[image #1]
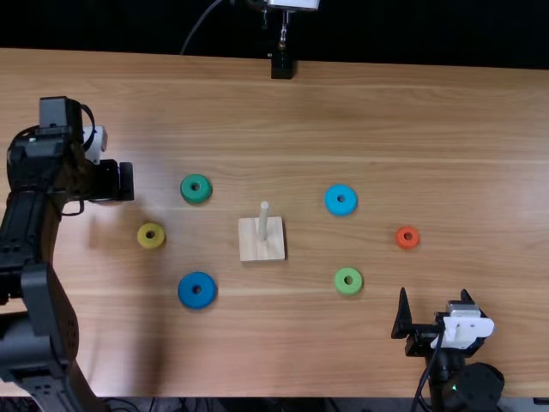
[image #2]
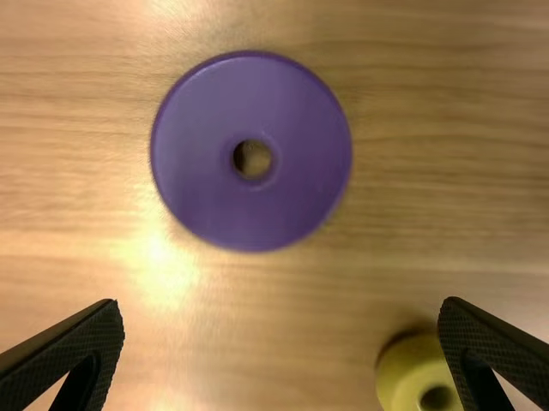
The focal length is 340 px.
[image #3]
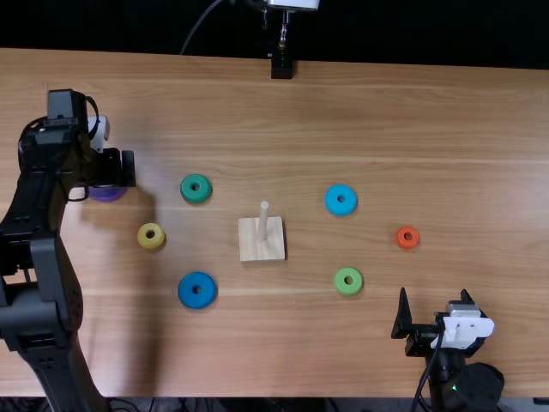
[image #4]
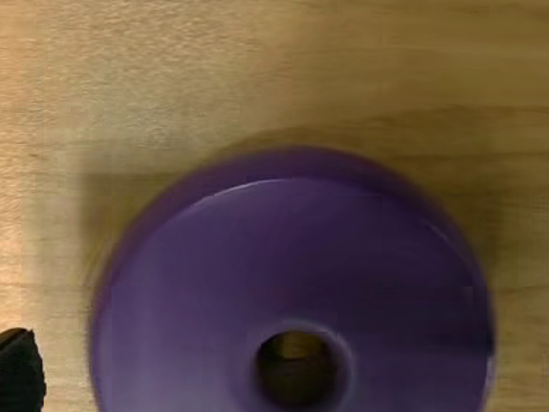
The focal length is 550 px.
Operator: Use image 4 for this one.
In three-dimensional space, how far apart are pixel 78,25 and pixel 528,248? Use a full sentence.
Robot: A straight line from pixel 78,25 to pixel 528,248 would be 3.9 inches long.
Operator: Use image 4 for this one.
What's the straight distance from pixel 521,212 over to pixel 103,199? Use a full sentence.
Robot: The Euclidean distance from pixel 521,212 to pixel 103,199 measures 3.3 inches.
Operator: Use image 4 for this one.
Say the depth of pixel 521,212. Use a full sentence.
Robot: Pixel 521,212 sits 4.3 inches from the camera.
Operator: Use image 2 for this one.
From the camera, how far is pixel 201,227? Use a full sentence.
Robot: From where the picture was taken, pixel 201,227 is about 5.0 inches away.
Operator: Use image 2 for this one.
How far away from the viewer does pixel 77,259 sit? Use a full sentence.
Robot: The distance between the lens and pixel 77,259 is 5.8 inches.
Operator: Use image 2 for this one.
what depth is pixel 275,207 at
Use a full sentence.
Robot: Looking through the camera, pixel 275,207 is about 5.0 inches away.
